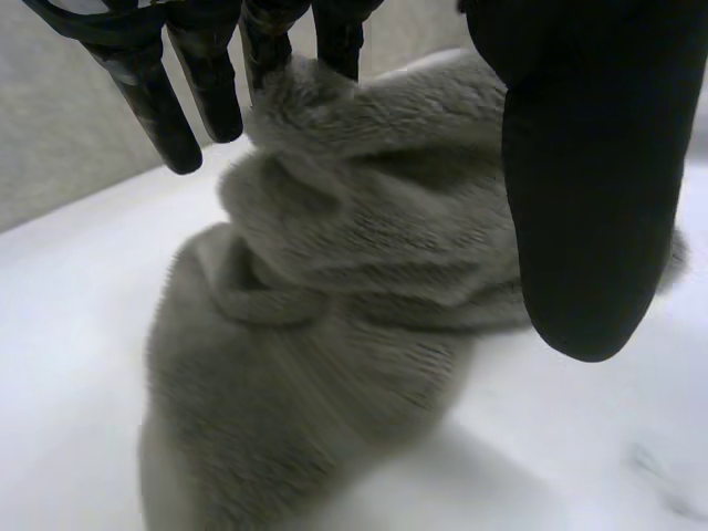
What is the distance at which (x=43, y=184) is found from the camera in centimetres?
56.2

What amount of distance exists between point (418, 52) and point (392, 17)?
3.79 inches

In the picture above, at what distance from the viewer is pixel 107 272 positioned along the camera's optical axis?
0.357 meters

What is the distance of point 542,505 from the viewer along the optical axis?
0.577 ft

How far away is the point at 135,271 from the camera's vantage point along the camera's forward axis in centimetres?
34.9

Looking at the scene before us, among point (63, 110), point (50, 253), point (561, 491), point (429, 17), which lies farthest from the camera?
point (429, 17)

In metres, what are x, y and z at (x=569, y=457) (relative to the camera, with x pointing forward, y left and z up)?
(0.190, -0.094, -0.083)

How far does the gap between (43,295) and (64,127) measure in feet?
1.059

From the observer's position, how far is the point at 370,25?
802 millimetres

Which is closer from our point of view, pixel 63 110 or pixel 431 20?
pixel 63 110

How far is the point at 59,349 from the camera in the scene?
0.895 ft

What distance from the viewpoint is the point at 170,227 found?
41.4 cm

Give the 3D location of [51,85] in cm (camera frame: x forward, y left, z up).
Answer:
(53.9, 38.0, 23.0)

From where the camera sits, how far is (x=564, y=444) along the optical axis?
0.639 feet

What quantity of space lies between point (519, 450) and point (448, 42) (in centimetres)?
94.7

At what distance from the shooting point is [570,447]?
193 millimetres

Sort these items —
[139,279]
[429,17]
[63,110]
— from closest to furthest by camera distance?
[139,279] → [63,110] → [429,17]

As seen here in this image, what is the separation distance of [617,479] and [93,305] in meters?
0.334

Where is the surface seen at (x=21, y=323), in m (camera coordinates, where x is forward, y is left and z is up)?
(0.312, 0.242, -0.039)

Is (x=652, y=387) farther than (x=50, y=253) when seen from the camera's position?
No

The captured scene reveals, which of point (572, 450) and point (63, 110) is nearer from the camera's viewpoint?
point (572, 450)

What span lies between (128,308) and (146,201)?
25.0cm
